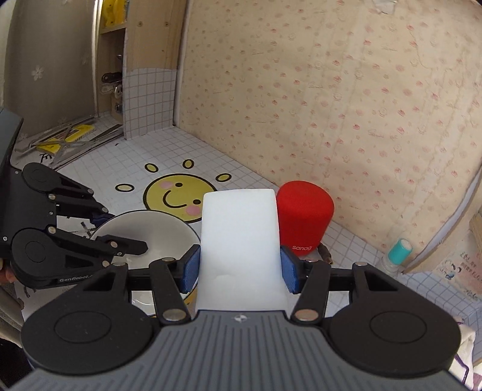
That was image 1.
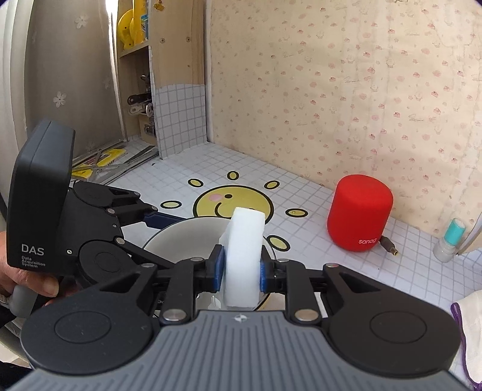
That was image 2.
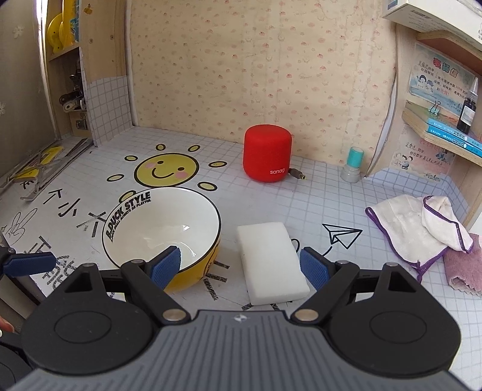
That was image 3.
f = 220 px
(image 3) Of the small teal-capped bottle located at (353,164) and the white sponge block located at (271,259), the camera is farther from the small teal-capped bottle.
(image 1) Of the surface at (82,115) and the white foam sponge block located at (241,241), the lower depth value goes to the white foam sponge block located at (241,241).
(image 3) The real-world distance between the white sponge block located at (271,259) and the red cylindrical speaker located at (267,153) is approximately 6.7 inches.
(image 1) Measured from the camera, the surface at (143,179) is 14.1 inches away.
